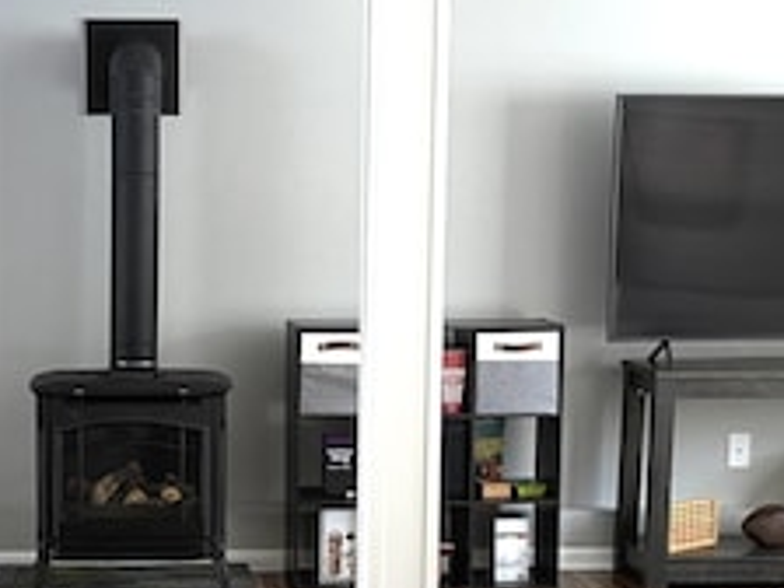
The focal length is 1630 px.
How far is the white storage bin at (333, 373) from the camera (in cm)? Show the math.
Endpoints: (329, 330), (329, 416)
True span ~ 31.3 cm
Span in pixels = 416 - 330 = 86 px
Distance from the camera = focal length * true span / span in pixels = 1630 * 31.3 / 86 = 593.2 cm
